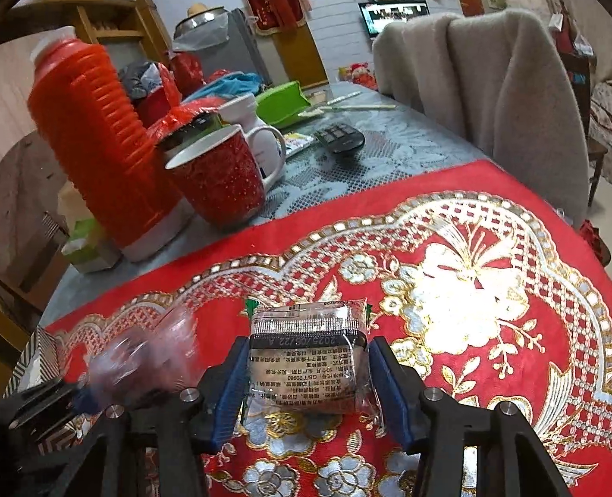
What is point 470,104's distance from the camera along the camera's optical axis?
0.906ft

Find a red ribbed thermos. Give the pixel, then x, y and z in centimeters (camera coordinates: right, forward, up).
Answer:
(97, 151), at (-23.0, 21.4, 11.6)

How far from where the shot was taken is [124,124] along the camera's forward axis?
23.1 cm

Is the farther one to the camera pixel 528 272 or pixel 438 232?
pixel 438 232

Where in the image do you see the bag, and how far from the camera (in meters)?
(149, 357), 0.109 meters

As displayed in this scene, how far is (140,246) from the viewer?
0.291 m

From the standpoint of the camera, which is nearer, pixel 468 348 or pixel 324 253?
pixel 468 348

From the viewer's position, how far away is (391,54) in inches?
16.89

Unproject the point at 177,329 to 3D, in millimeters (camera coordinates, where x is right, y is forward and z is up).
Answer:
(-71, 129, -43)

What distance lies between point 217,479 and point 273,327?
0.308 ft

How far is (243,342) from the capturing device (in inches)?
4.18

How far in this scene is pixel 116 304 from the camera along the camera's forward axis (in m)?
0.248

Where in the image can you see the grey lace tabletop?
(373, 142)

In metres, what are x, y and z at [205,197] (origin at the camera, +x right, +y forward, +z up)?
(-0.096, 0.239, 0.051)

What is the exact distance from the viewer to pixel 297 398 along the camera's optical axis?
3.92 inches

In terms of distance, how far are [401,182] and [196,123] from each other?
0.248m

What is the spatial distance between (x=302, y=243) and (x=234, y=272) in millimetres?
61

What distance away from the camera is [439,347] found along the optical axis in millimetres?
118

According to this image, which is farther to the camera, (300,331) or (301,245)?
(301,245)

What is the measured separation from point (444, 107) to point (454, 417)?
42.0cm

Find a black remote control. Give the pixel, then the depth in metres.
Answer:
(340, 138), 0.294 metres

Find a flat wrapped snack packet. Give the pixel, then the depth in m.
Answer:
(308, 353), 0.105 m

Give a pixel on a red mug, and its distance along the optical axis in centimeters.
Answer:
(222,176), 23.1 centimeters
